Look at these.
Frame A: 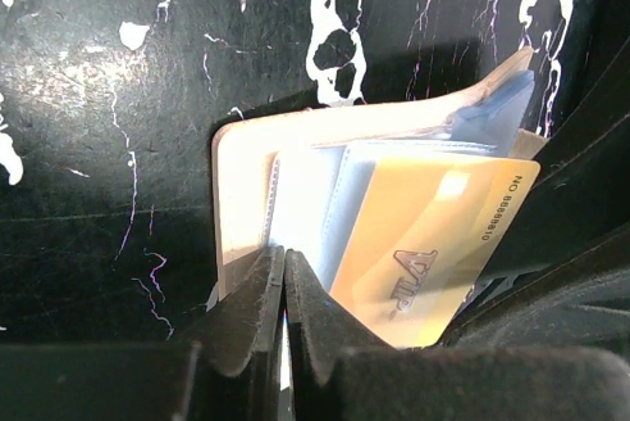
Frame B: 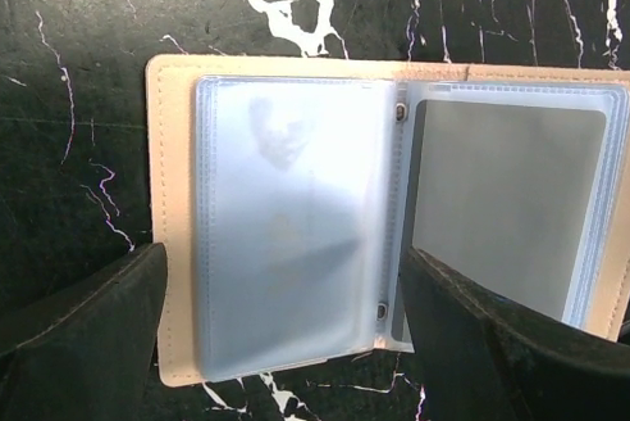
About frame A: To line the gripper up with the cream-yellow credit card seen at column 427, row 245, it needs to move 4 centimetres to the right.
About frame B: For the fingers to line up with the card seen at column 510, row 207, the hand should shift 7 centimetres to the right.
